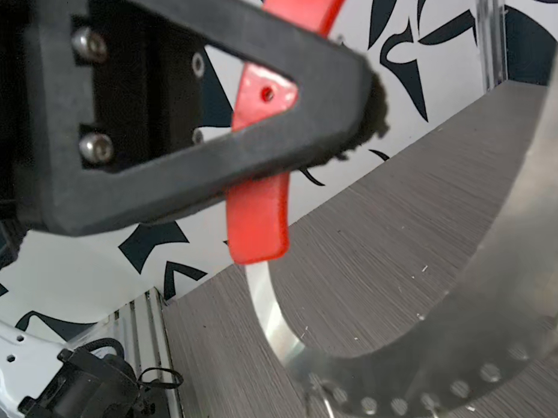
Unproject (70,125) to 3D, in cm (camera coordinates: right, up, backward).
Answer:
(-4.8, 1.7, -10.0)

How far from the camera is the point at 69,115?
0.327 ft

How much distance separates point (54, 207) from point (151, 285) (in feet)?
2.113

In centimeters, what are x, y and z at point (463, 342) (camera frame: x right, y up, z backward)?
(4.5, -3.0, -9.2)

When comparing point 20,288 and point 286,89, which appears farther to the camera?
point 20,288

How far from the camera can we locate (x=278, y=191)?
0.337 ft

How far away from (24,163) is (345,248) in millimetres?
494

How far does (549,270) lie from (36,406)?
0.395 metres

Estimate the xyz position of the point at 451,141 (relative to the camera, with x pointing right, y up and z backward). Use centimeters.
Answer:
(28.3, 10.0, -67.0)

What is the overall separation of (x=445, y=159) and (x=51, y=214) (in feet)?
2.059

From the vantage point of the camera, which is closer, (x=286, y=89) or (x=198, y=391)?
(x=286, y=89)

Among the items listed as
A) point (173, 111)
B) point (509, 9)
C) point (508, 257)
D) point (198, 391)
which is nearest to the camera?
point (508, 257)

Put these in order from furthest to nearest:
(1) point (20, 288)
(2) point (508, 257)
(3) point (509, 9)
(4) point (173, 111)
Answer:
1. (3) point (509, 9)
2. (1) point (20, 288)
3. (4) point (173, 111)
4. (2) point (508, 257)

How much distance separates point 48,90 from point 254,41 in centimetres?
4.8

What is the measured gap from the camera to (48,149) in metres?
0.100

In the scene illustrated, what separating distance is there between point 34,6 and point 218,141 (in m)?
0.048

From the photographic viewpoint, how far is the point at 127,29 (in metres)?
0.110

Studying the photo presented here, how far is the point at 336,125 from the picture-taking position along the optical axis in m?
0.090

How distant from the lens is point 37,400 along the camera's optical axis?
339 millimetres

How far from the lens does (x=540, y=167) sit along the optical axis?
0.085 meters

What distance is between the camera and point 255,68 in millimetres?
99

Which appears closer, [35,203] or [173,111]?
[35,203]

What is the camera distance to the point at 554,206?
84 millimetres
